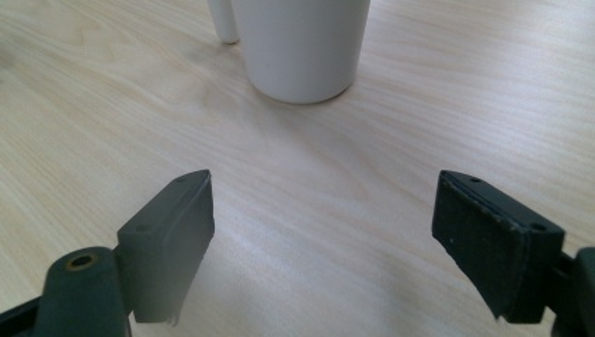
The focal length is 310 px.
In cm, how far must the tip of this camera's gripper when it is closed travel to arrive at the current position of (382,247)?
4.3

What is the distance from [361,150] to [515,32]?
6.73 inches

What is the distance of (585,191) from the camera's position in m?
0.143

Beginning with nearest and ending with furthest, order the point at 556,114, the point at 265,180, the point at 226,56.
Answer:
the point at 265,180
the point at 556,114
the point at 226,56

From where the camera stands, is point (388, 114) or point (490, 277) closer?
point (490, 277)

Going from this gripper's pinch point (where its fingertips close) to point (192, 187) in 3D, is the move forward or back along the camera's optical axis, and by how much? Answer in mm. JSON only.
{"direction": "back", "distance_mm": 27}

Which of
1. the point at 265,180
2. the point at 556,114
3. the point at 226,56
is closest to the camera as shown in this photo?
the point at 265,180

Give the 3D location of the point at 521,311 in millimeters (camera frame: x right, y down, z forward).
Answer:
(49, 31, 66)

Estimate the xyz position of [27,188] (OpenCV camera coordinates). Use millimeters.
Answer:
(-136, 10, 153)

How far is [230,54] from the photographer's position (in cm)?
21.7

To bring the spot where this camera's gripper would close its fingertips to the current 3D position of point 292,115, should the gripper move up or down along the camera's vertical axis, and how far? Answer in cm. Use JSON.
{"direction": "up", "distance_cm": 3.7}

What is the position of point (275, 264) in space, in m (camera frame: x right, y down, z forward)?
(-0.009, 0.040, 0.127)

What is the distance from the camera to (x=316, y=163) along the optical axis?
157 mm

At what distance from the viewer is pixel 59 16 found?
258 millimetres

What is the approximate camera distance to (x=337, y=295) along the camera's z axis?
11.9 cm

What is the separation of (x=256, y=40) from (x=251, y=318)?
0.419 ft

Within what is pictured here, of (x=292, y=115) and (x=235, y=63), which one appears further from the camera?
(x=235, y=63)

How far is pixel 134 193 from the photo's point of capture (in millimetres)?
150

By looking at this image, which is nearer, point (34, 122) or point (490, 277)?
point (490, 277)

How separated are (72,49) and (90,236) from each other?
16.7cm

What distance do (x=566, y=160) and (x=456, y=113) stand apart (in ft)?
0.187

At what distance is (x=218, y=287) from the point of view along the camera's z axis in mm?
122

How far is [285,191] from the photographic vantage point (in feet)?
0.484

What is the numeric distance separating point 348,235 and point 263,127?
78 millimetres

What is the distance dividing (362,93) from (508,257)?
0.454 feet

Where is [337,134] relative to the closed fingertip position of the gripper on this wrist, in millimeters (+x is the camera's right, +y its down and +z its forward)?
(13, -25, 56)

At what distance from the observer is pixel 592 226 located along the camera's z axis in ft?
0.435
